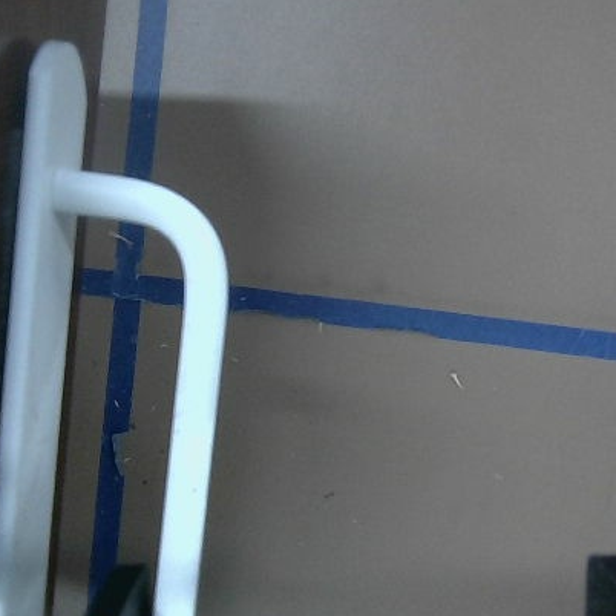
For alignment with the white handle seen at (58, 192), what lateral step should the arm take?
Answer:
left 0.054m
